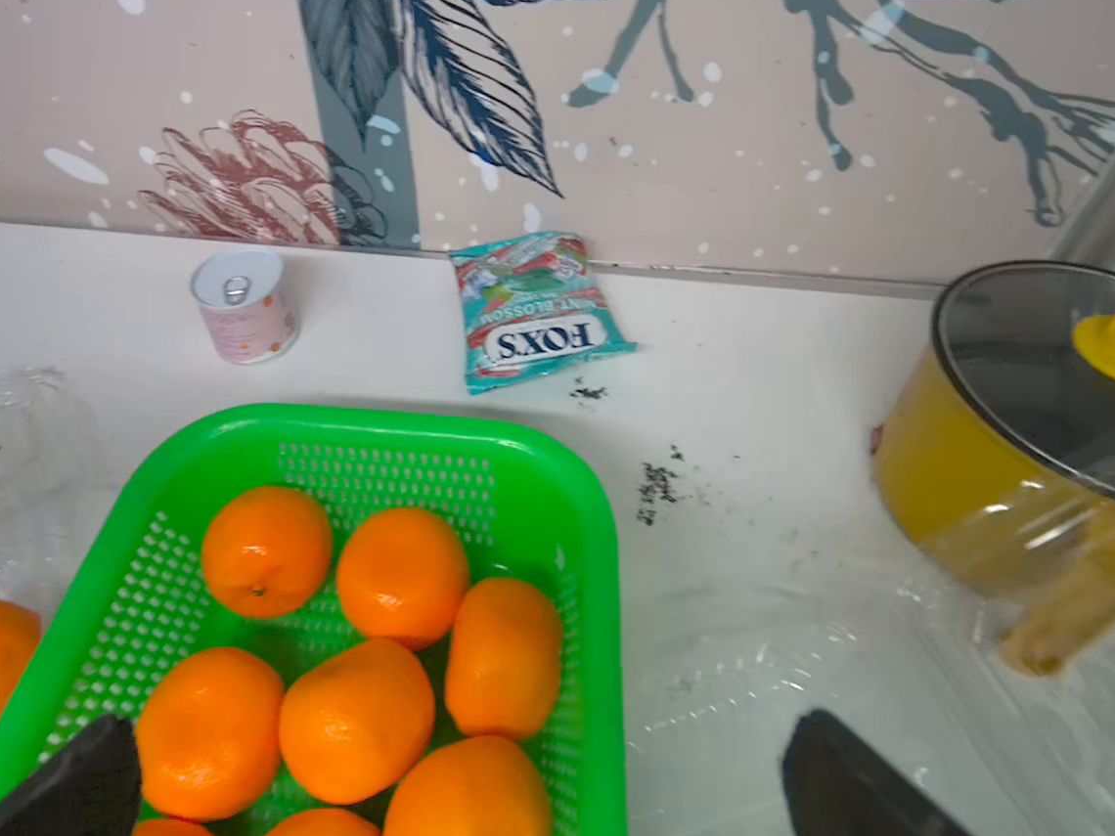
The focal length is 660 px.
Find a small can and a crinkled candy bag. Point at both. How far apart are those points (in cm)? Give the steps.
Small can: at (247, 314), depth ≈ 52.0 cm
Crinkled candy bag: at (535, 310), depth ≈ 53.6 cm
Offset across the image ≈ 22.9 cm
Depth offset = 53.6 − 52.0 = 1.6 cm
Distance = √(offset across the image² + depth offset²) = √(22.9² + 1.6²) = 23.0 cm
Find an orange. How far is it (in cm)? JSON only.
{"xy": [208, 717], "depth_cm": 31.8}
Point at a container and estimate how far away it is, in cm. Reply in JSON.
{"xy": [1095, 428], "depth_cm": 32.3}
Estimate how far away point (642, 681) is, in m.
0.38
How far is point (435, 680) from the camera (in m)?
0.37
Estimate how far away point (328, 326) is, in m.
0.58
